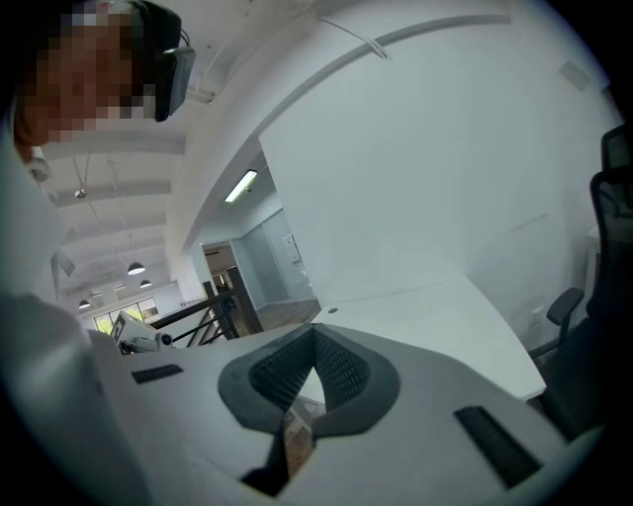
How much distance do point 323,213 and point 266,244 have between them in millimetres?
3816

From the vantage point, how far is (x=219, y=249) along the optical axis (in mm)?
4629

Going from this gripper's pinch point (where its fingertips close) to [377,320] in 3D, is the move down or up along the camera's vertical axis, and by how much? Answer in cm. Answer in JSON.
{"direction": "down", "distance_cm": 24.3}

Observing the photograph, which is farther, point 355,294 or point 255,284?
point 255,284

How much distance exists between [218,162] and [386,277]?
1901 millimetres

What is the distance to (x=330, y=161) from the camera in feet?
2.554

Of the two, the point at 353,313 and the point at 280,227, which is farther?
the point at 280,227

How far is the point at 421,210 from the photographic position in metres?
0.602

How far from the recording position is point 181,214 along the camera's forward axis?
2.427 metres

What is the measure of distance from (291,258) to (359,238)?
3337 millimetres

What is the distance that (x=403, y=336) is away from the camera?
42.3 centimetres

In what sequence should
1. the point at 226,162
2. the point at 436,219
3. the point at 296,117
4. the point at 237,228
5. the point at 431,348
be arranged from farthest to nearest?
the point at 237,228
the point at 226,162
the point at 296,117
the point at 436,219
the point at 431,348

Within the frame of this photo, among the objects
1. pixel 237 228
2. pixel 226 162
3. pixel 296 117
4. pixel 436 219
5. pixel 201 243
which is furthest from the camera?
pixel 237 228

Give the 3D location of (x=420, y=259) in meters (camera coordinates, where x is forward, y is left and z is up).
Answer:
(0.643, -0.515, -0.040)

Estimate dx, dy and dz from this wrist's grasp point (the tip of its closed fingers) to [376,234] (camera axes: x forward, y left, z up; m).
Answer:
(0.631, -0.321, 0.139)

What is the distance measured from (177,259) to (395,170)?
5.378 metres

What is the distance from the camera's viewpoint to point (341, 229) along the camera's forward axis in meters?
0.833

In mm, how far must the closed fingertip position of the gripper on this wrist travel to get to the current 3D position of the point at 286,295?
4568

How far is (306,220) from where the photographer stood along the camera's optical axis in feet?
3.099

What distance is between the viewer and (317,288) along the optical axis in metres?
0.997

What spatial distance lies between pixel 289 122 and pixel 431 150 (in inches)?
36.02

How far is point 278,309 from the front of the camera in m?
4.067

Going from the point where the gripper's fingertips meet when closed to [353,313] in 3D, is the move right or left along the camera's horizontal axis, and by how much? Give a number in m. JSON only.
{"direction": "right", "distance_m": 0.202}

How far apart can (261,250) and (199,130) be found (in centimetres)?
350.6

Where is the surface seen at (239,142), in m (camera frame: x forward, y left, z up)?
(1.077, 0.673, 0.969)

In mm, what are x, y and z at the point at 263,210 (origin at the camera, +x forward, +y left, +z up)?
(3925, 1431, 1142)

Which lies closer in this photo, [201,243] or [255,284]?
[201,243]
